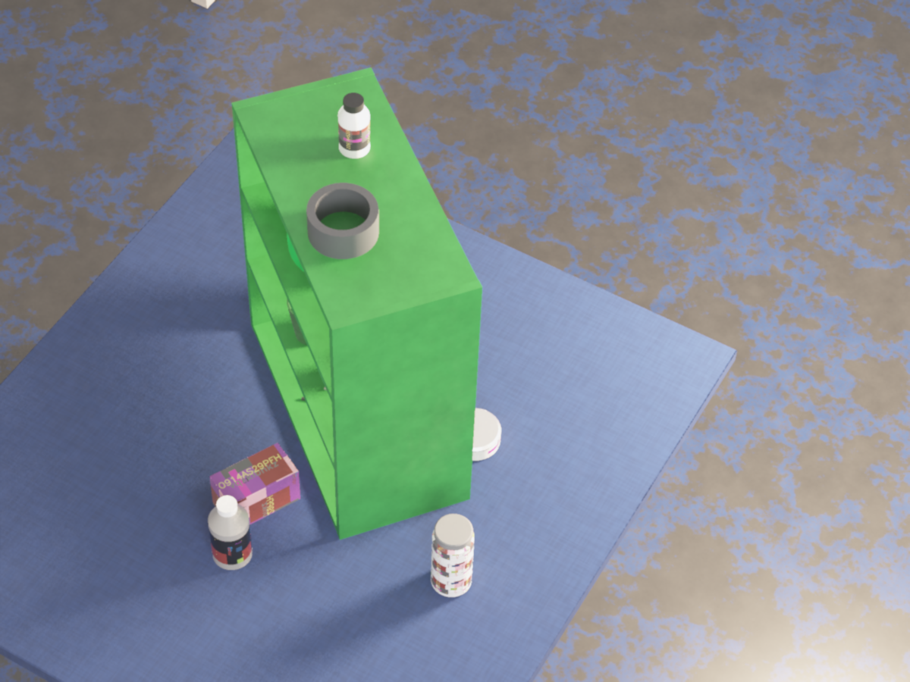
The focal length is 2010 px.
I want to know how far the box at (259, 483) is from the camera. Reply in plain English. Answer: The box at (259, 483) sits 3.10 meters from the camera.
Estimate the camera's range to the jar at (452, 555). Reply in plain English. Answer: The jar at (452, 555) lies at roughly 2.97 meters from the camera.
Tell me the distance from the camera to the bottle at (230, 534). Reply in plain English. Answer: The bottle at (230, 534) lies at roughly 3.01 meters from the camera.
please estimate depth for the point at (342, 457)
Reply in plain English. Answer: From the viewpoint of this photo, the point at (342, 457) is 2.95 meters away.
